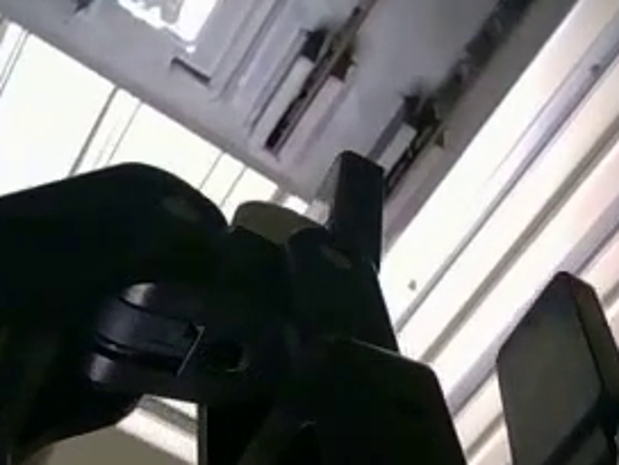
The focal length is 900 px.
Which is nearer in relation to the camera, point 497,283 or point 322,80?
point 322,80

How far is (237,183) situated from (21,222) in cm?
21.4

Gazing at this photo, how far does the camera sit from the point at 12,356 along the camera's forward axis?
8.7cm

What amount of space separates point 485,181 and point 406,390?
0.218m

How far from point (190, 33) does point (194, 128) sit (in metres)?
0.035

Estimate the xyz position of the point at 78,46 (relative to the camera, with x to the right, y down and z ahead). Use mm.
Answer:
(-70, -57, 292)

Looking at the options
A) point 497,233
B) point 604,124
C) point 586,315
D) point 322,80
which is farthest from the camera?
point 497,233

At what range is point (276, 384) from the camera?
0.355 ft

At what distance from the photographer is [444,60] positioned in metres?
0.277

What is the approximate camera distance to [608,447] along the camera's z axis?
11.5cm

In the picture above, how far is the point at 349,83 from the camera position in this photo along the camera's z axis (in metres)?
0.284

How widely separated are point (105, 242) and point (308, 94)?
0.175 m

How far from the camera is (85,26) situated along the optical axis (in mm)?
287

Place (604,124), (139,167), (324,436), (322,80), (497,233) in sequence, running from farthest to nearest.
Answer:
1. (497,233)
2. (604,124)
3. (322,80)
4. (139,167)
5. (324,436)

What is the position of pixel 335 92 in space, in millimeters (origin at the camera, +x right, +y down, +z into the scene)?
(8, -40, 265)

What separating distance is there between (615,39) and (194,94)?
0.436 feet

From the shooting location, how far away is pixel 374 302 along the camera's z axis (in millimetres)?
114

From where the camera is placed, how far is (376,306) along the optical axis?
0.114 meters

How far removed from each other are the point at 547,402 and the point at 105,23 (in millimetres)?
201

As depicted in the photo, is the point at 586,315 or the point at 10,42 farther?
the point at 10,42

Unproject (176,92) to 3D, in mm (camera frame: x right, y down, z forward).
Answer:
(-40, -43, 292)

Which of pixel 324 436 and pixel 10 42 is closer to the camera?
pixel 324 436

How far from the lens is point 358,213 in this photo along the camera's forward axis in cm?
13.1
